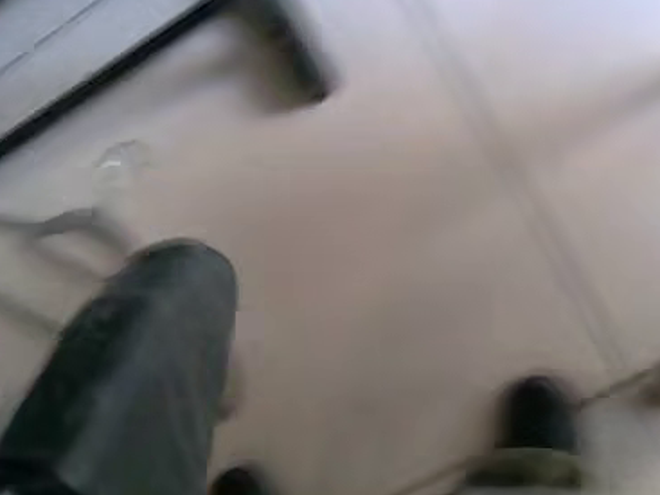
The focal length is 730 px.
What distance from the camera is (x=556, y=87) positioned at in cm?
62.2

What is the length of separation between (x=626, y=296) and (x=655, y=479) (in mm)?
157

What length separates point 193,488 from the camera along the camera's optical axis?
8.1cm

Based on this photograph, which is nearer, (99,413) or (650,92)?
(99,413)

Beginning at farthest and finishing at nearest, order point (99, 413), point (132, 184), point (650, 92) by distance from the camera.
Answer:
point (132, 184) → point (650, 92) → point (99, 413)

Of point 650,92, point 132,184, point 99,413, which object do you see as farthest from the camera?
point 132,184

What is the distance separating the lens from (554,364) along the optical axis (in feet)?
2.060

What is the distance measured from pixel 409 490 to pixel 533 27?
43.3 centimetres

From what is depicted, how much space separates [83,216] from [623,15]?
546 millimetres

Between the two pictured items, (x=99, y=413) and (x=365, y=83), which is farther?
(x=365, y=83)

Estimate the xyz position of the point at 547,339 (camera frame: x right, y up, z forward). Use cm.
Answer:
(19.1, -8.1, 62.9)

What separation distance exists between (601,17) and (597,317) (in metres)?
0.259

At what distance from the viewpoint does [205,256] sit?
3.88 inches

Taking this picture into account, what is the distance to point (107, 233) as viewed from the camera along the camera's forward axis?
0.745m

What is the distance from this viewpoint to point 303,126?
2.240 ft

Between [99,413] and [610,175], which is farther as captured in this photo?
[610,175]

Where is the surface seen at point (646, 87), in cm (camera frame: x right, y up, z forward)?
(26.9, 13.6, 60.0)

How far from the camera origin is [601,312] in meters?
0.616

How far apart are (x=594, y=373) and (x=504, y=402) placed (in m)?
0.083

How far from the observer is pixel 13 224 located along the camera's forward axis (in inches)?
30.83

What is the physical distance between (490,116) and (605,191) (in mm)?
120

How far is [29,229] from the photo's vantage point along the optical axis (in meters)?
0.776

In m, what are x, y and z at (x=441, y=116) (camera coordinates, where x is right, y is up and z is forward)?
(0.101, 0.118, 0.649)
